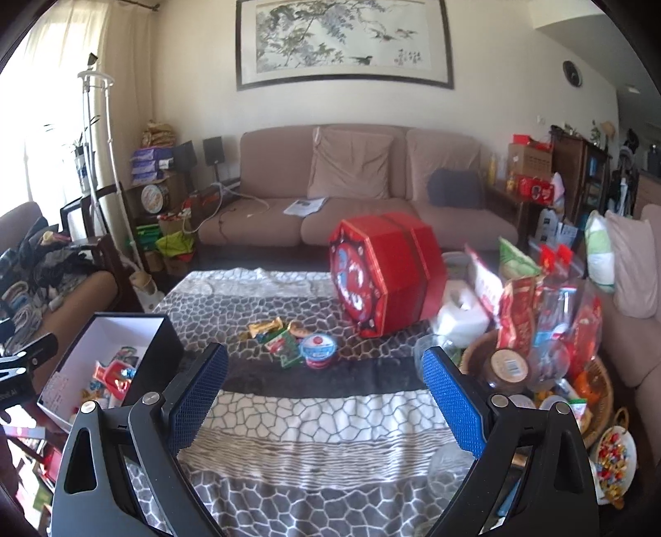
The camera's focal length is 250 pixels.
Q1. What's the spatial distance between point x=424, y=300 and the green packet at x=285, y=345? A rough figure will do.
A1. 32cm

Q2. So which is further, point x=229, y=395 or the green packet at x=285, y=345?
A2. The green packet at x=285, y=345

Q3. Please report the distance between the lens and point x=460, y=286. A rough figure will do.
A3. 58cm

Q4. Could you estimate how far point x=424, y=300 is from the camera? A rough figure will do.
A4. 49cm

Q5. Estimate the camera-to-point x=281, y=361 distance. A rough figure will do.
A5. 53cm

